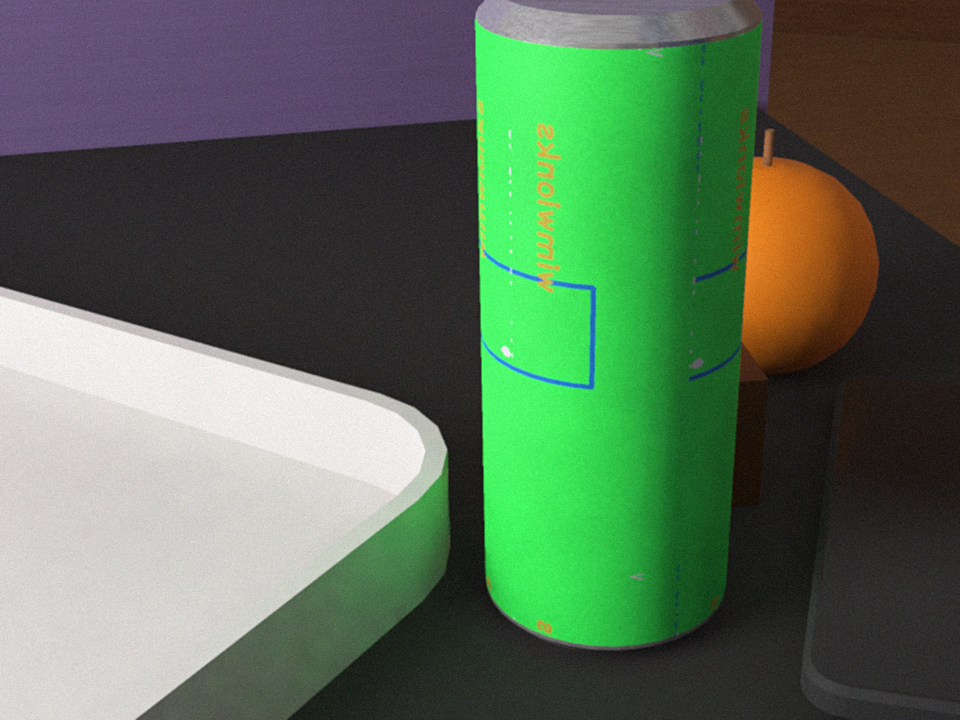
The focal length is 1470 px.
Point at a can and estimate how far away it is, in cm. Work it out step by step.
Position in the image: (612, 308)
Edge pixels: (481, 327), (742, 327)
Span in the image = 742 - 481 = 261 px
Actual span ≈ 5.1 cm
Distance from the camera = focal length * actual span / span in the image = 1470 * 5.1 / 261 = 28.7 cm
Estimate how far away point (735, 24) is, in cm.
25.8
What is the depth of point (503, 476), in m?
0.30
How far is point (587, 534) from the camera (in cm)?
29.2
